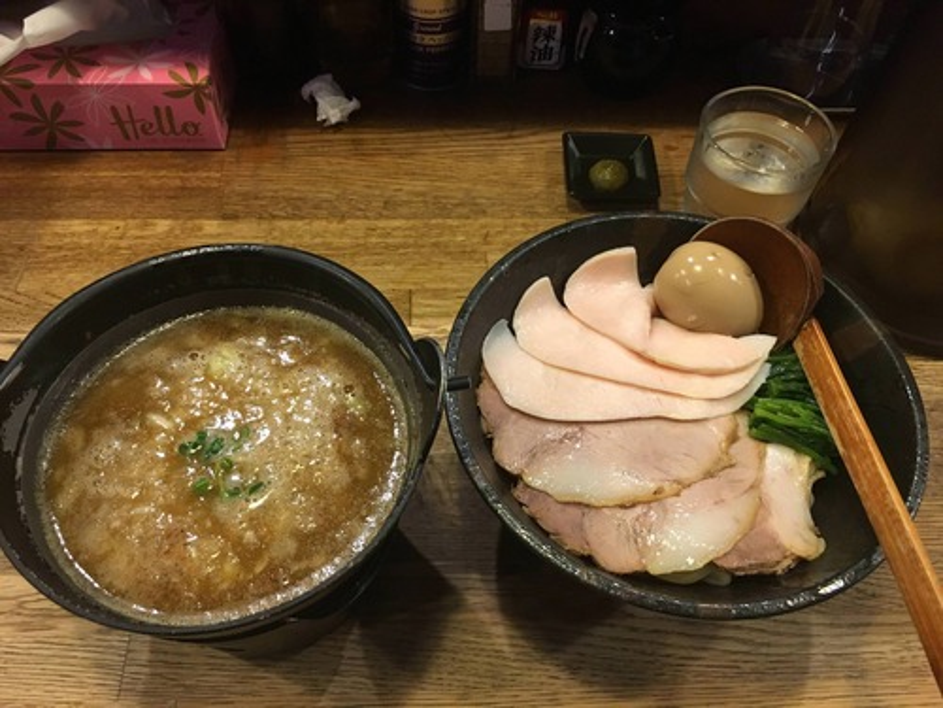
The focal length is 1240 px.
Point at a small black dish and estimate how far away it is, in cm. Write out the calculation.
Pixel: (619, 151)
Endpoints: (564, 153), (661, 187)
Apparent size = √((661 − 564)² + (187 − 153)²) = 103 px
Actual size ≈ 5.8 cm
Depth = focal length × actual size ÷ apparent size = 1240 × 5.8 ÷ 103 = 69.8 cm
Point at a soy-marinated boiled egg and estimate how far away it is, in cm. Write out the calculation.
Pixel: (710, 289)
Endpoints: (661, 269), (762, 314)
Apparent size = √((762 − 661)² + (314 − 269)²) = 111 px
Actual size ≈ 5.0 cm
Depth = focal length × actual size ÷ apparent size = 1240 × 5.0 ÷ 111 = 55.9 cm
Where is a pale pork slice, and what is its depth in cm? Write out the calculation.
Pixel: (587, 391)
Endpoints: (485, 369), (742, 406)
Apparent size = √((742 − 485)² + (406 − 369)²) = 260 px
Actual size ≈ 11.1 cm
Depth = focal length × actual size ÷ apparent size = 1240 × 11.1 ÷ 260 = 52.9 cm
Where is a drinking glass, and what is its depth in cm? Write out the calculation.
Pixel: (757, 155)
Endpoints: (685, 199), (827, 116)
Apparent size = √((827 − 685)² + (199 − 116)²) = 164 px
Actual size ≈ 8.8 cm
Depth = focal length × actual size ÷ apparent size = 1240 × 8.8 ÷ 164 = 66.5 cm
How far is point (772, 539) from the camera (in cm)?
49.6
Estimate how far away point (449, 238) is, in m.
0.68
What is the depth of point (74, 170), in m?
0.70
